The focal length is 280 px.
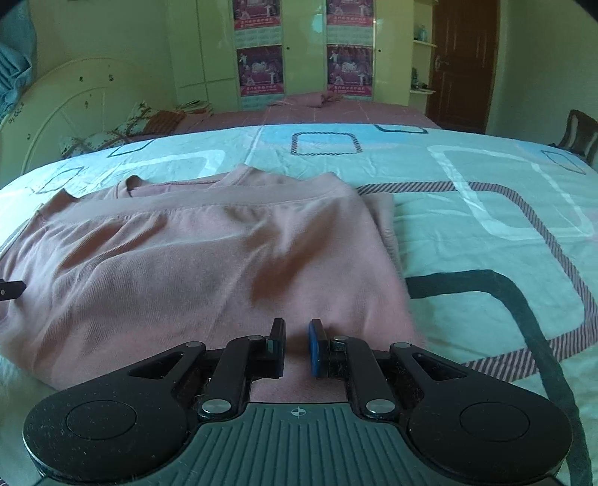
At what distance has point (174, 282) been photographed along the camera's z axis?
0.18 m

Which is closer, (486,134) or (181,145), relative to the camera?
(181,145)

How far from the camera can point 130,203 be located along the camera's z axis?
0.29 metres

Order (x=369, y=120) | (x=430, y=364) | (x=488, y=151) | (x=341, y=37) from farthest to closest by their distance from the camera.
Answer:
(x=341, y=37) → (x=369, y=120) → (x=488, y=151) → (x=430, y=364)

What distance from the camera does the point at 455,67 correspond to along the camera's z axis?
83.10 inches

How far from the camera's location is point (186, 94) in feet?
6.85

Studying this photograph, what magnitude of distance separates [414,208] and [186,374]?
0.27m

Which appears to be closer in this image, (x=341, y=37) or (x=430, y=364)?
(x=430, y=364)

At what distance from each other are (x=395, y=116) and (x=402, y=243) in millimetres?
1447

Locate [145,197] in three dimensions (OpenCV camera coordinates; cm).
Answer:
(-19.0, -7.6, 30.8)

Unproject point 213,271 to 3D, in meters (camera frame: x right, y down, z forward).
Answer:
(-0.058, 0.009, 0.189)

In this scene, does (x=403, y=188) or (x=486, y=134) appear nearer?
(x=403, y=188)

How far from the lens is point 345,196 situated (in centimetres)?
26.4

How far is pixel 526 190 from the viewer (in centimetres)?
30.1

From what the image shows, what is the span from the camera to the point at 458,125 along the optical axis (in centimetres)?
256.6

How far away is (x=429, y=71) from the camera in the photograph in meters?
2.20

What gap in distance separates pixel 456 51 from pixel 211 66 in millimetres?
2486

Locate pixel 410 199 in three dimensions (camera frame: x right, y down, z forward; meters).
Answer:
(0.126, -0.066, 0.288)

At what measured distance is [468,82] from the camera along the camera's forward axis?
2195 mm

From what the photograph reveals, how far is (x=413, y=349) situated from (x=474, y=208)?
263 mm

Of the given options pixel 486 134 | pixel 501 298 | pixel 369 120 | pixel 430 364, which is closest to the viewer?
pixel 430 364

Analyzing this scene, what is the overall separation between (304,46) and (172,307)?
7.903 feet

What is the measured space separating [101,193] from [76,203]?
1.82 inches
